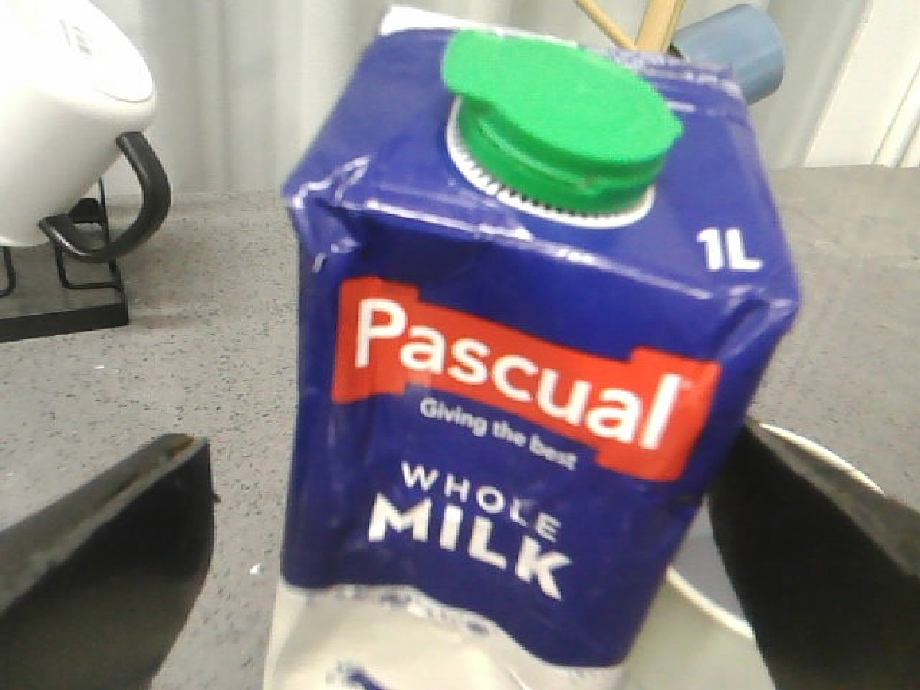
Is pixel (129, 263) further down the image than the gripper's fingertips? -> No.
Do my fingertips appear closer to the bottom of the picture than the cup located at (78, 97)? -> Yes.
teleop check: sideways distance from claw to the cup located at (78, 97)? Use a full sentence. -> Taken left-right from the claw, the cup located at (78, 97) is located 14.6 centimeters left.
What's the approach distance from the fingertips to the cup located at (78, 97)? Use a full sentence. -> The axial distance from the jaws to the cup located at (78, 97) is 19.6 centimeters.
